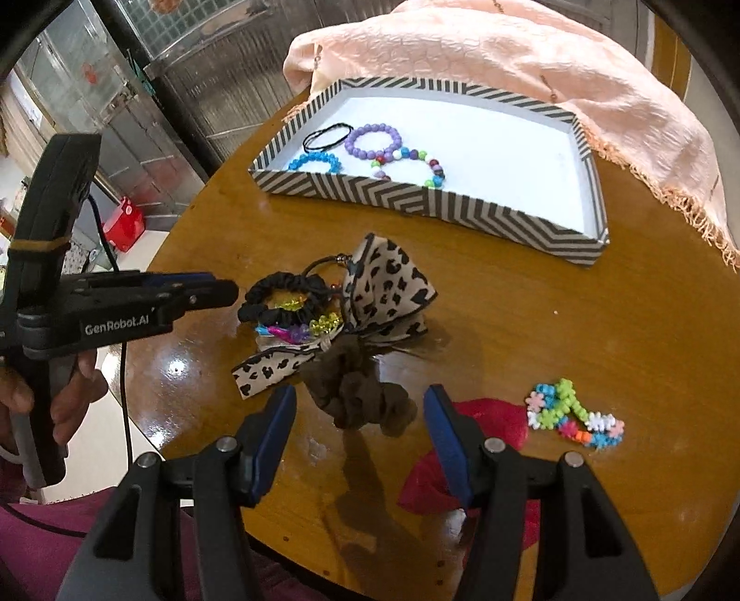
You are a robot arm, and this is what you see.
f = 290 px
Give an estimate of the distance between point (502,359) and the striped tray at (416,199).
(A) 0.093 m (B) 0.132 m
B
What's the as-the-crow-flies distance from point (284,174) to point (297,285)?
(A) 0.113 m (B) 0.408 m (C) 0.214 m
A
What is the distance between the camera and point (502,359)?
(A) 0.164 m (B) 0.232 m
A
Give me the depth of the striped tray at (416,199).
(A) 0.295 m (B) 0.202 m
B
